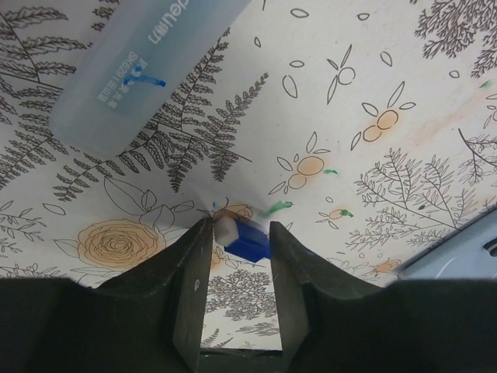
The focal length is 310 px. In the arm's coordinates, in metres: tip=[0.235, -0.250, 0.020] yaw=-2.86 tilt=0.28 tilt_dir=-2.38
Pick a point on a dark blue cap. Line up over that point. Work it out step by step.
Dark blue cap: at (251, 242)
Going straight down, the gripper lands at: (239, 226)
Gap right in the picture ≈ 0.005 m
Gap up in the picture ≈ -0.005 m
Picture right, in the arm's axes = (cos(yaw), sin(yaw)) = (cos(-2.86), sin(-2.86)) = (-0.961, -0.278)
Picture up, in the arm's axes = (-sin(yaw), cos(yaw)) = (0.278, -0.961)
Move = gap right * picture right + gap up * picture up = 0.005 * (-0.961, -0.278) + (-0.005) * (0.278, -0.961) = (-0.006, 0.003) m
New position = tip + move = (0.235, -0.250) + (-0.006, 0.003) = (0.229, -0.247) m
Length of the move = sqrt((-0.006)^2 + 0.003^2) = 0.007 m
Lined up before the move (within 0.02 m)? 0.007 < 0.02, so yes
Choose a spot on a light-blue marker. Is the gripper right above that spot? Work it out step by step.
Light-blue marker: at (140, 63)
Going straight down, the gripper lands at: (239, 226)
Gap right in the picture ≈ -0.028 m
Gap up in the picture ≈ 0.085 m
Picture right, in the arm's axes = (cos(yaw), sin(yaw)) = (cos(-2.86), sin(-2.86)) = (-0.961, -0.278)
Picture up, in the arm's axes = (-sin(yaw), cos(yaw)) = (0.278, -0.961)
Move = gap right * picture right + gap up * picture up = -0.028 * (-0.961, -0.278) + 0.085 * (0.278, -0.961) = (0.051, -0.074) m
New position = tip + move = (0.235, -0.250) + (0.051, -0.074) = (0.286, -0.324) m
Length of the move = sqrt(0.051^2 + (-0.074)^2) = 0.090 m
Lined up (within 0.02 m)? 0.090 >= 0.02, so no
